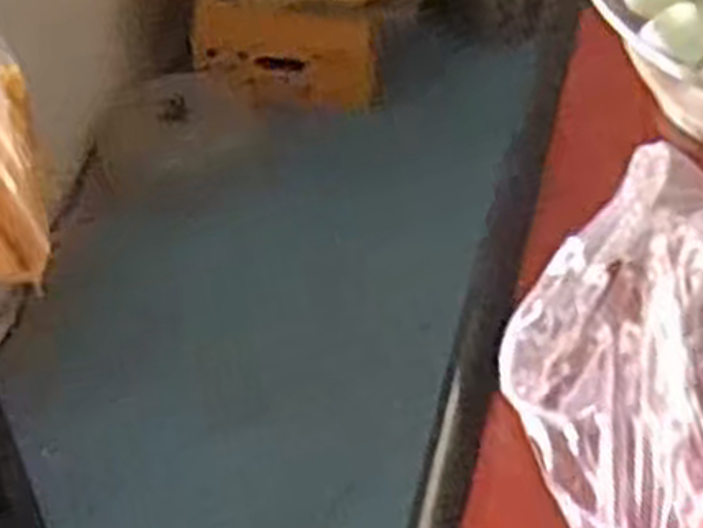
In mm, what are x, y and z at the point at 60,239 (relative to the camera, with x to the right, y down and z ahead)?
(-432, -37, 1860)

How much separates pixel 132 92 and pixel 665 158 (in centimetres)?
132.2

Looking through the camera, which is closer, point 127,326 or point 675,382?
point 675,382

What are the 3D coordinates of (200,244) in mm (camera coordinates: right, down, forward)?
(-228, -30, 1891)

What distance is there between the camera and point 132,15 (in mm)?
1839

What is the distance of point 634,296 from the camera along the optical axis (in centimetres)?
62.8

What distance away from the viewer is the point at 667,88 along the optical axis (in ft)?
2.374

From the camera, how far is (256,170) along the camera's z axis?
1.881 m

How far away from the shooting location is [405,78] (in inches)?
72.92

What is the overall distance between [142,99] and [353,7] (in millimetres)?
345

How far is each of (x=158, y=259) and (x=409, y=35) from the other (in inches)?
19.79

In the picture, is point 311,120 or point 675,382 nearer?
point 675,382

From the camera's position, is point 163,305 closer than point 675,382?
No

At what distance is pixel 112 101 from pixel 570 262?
1.348 meters

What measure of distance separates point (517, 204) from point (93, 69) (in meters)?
1.249

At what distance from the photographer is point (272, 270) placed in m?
1.887

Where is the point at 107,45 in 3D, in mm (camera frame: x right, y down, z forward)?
(-361, -324, 1846)

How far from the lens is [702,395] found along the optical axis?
621mm

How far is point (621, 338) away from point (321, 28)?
127.4 centimetres

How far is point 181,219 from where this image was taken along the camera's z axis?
188.8cm

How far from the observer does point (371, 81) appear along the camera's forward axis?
183.8 centimetres
